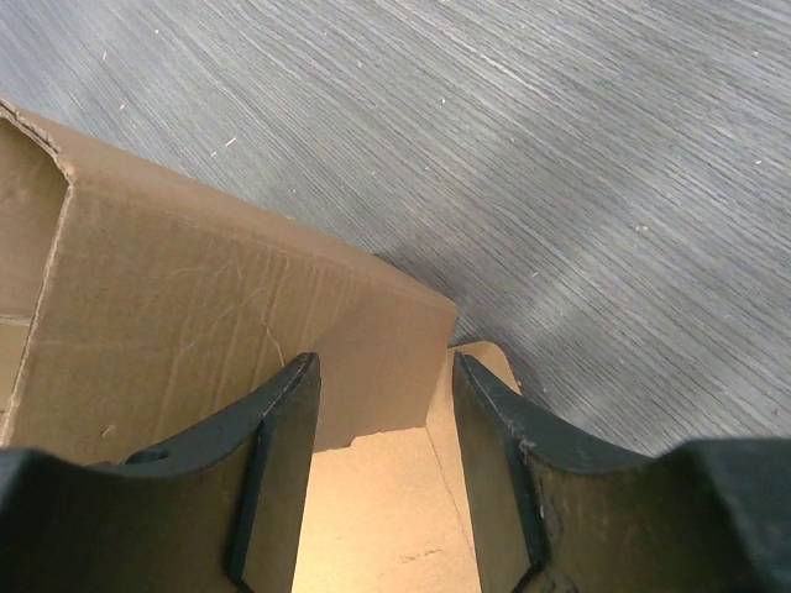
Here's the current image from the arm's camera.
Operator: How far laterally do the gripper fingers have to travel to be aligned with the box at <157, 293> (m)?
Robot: 0.048 to the left
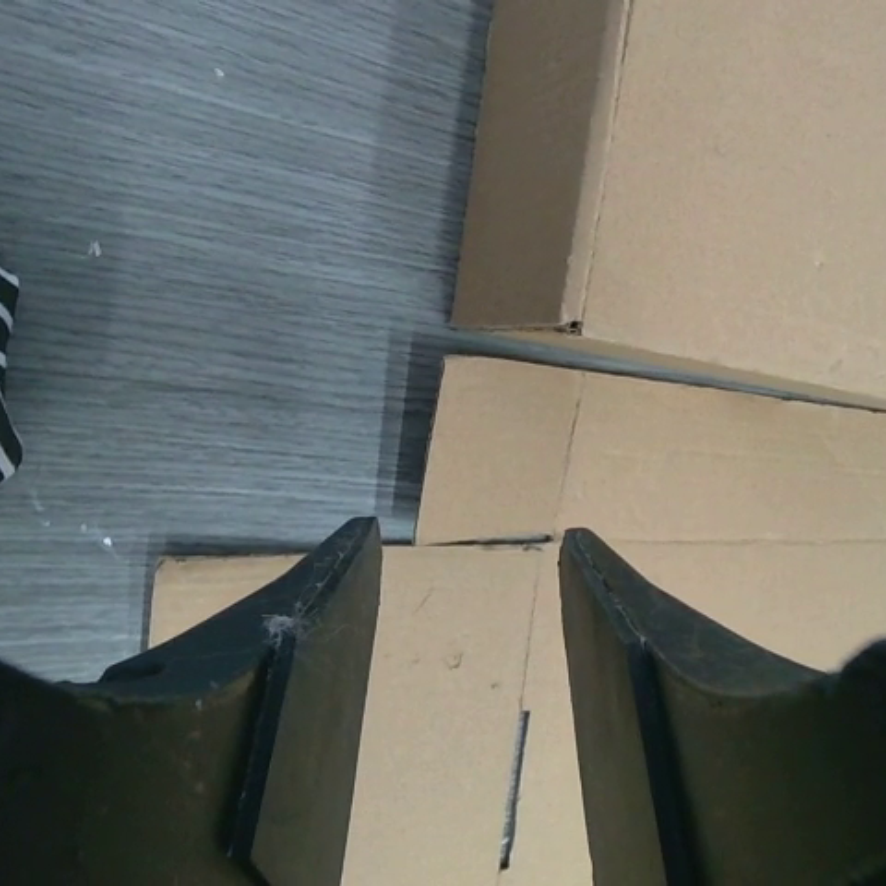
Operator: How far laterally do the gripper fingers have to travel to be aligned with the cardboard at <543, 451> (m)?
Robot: 0.025 to the right
